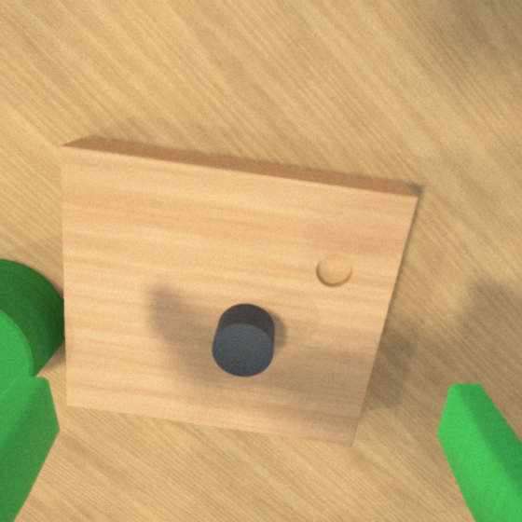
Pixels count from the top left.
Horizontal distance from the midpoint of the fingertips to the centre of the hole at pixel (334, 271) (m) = 0.030
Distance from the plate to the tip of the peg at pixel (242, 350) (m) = 0.016
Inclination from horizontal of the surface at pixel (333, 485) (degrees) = 0
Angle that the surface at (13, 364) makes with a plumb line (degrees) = 90
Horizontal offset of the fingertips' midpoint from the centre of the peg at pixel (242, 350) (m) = 0.015
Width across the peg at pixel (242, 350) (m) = 0.023
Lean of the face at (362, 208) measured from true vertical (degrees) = 90
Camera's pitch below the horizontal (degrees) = 68
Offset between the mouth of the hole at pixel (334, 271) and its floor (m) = 0.004
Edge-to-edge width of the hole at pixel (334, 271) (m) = 0.014
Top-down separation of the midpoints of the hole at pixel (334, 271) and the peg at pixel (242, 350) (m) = 0.043
